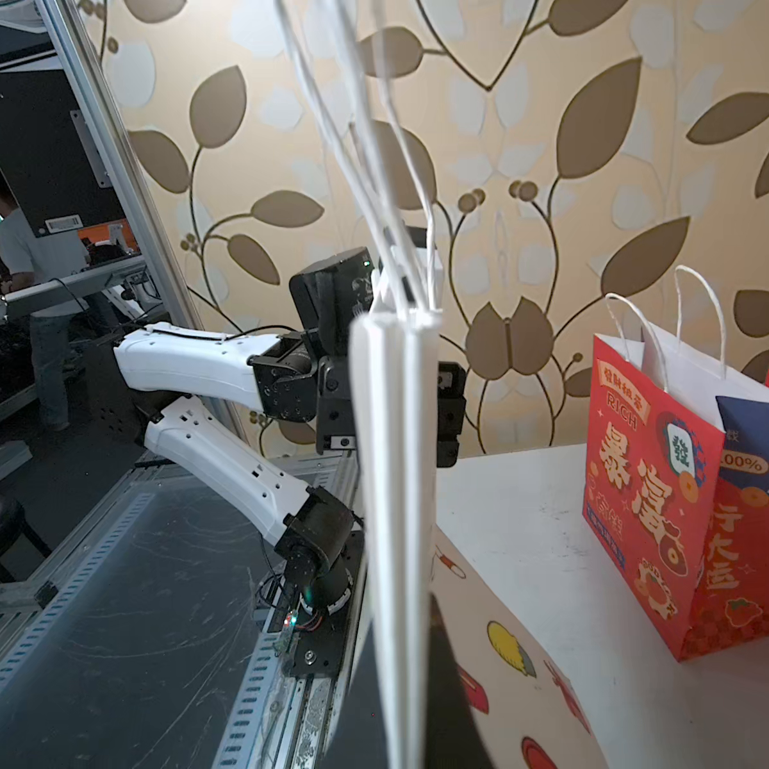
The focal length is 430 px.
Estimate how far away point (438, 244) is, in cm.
69.3
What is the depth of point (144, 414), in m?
0.49
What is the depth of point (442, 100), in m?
0.61
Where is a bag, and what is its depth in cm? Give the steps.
Location: (688, 468)
Edge pixels: (676, 658), (696, 350)
Span in pixels = √((696 - 676)² + (658 - 350)²) = 309 px
Physical span ≈ 29.5 cm
Distance = focal length · physical span / span in pixels = 430 · 29.5 / 309 = 41.1 cm
